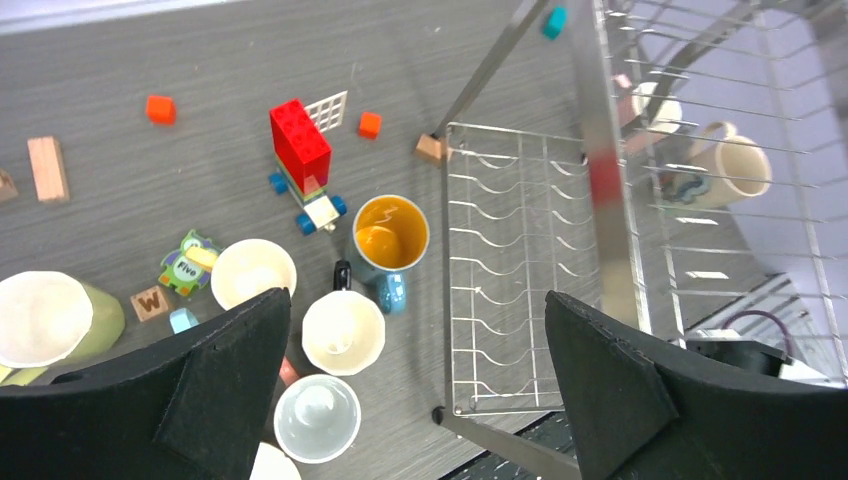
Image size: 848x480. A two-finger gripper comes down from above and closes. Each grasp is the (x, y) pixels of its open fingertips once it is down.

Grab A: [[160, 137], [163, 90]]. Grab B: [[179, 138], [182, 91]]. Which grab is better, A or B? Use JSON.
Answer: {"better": "A", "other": "slips"}

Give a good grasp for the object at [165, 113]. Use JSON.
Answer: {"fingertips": [[142, 111], [184, 116]]}

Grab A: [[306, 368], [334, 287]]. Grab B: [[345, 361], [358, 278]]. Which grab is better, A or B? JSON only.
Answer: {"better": "A", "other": "finger_hits_object"}

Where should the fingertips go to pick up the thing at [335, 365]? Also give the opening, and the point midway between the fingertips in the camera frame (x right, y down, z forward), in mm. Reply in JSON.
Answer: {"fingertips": [[323, 292], [326, 378]], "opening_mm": 90, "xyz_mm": [-104, 97, 455]}

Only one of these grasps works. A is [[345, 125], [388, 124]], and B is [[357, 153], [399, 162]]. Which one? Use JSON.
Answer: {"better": "A", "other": "misses"}

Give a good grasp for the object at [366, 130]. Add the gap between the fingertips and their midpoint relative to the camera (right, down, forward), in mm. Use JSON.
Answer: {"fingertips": [[352, 125], [384, 133]], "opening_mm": 46, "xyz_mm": [-78, -160, 611]}

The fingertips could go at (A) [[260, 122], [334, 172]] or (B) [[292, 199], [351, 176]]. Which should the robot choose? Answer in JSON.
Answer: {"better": "A", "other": "misses"}

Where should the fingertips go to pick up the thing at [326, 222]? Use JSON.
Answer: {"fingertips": [[267, 150], [340, 150]]}

